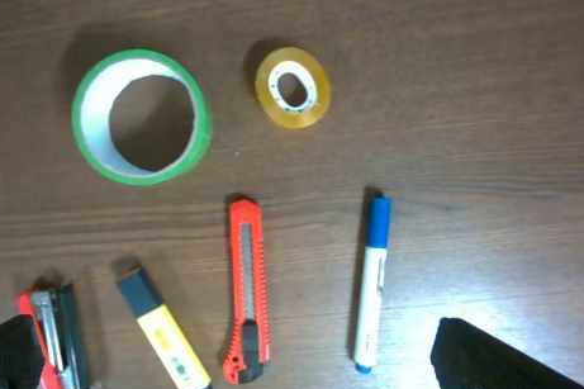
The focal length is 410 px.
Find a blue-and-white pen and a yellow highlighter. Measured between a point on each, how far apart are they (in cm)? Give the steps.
Blue-and-white pen: at (365, 352), depth ≈ 31.9 cm
Yellow highlighter: at (155, 318), depth ≈ 31.9 cm
Offset across the image ≈ 16.6 cm
Depth offset = 31.9 - 31.9 = 0.0 cm
Total distance = √(offset across the image² + depth offset²) = √(16.6² + 0.0²) = 16.6 cm
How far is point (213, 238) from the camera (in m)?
0.329
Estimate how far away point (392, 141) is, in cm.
31.7
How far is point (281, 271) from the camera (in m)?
0.329
